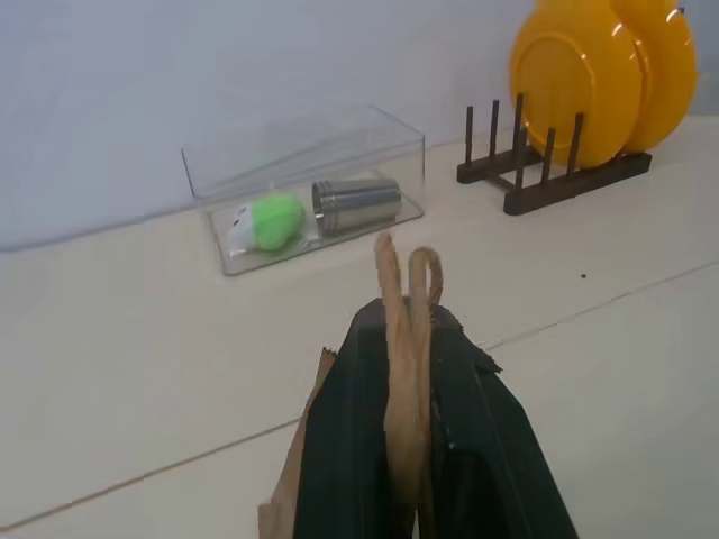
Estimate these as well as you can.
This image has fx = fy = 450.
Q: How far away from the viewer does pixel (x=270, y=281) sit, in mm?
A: 439
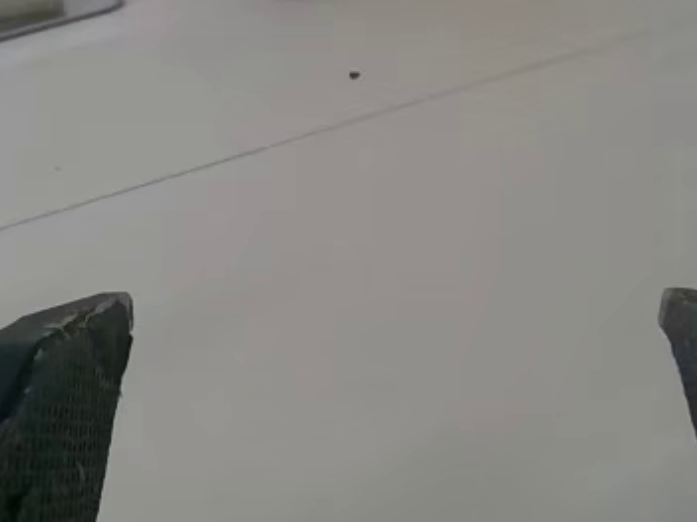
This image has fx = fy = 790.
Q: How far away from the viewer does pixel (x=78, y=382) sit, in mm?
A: 84
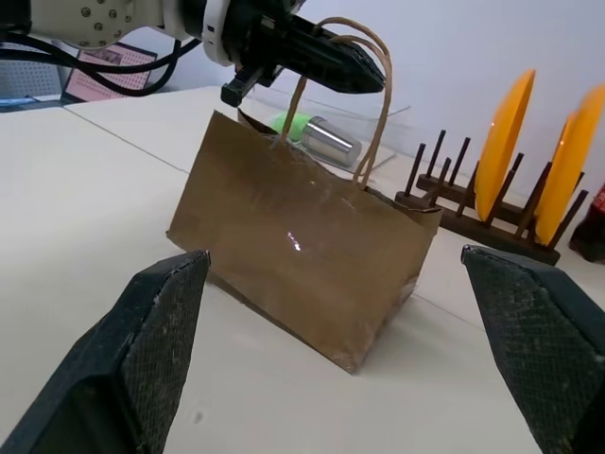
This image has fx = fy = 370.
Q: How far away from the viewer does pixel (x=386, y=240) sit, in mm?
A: 245
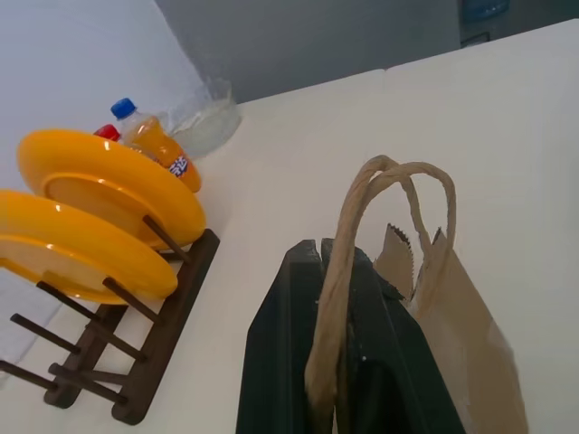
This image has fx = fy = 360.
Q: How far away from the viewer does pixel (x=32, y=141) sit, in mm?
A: 300
